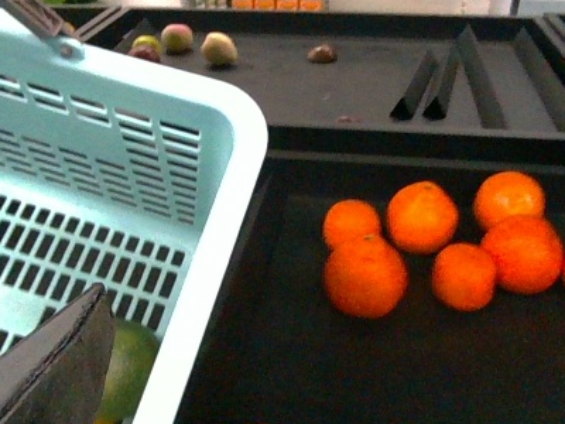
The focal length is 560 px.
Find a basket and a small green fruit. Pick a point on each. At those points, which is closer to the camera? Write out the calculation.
Basket: at (16, 166), depth ~ 45.6 cm
Small green fruit: at (219, 51), depth ~ 121.4 cm
Compare the depths: 45.6 < 121.4
Closer: basket
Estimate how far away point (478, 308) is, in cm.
67.4
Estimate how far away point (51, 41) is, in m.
0.309
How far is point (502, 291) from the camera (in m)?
0.710
